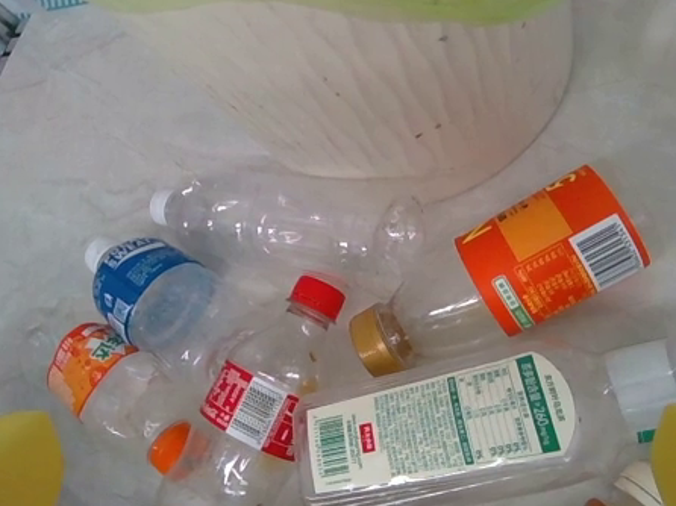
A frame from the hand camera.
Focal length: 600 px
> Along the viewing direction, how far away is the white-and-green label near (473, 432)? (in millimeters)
254
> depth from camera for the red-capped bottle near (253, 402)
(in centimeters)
31.1
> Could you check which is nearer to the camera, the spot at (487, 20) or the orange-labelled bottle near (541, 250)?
spot at (487, 20)
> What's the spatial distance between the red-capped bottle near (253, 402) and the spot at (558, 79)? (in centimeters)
25.0
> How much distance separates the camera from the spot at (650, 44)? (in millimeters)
309
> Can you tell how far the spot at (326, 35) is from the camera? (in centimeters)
22.2
